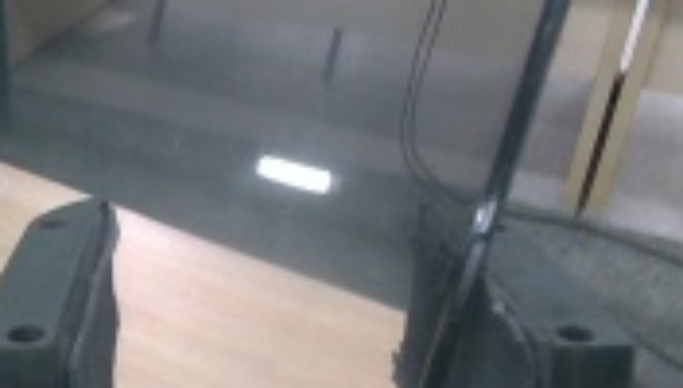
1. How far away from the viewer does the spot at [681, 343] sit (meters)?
About 1.249 meters.
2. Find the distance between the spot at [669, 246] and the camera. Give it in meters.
About 1.418 meters.
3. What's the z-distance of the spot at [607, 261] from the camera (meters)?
About 1.376 meters.
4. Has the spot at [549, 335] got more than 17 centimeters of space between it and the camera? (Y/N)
N.
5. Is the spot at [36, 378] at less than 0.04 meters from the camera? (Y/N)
N.
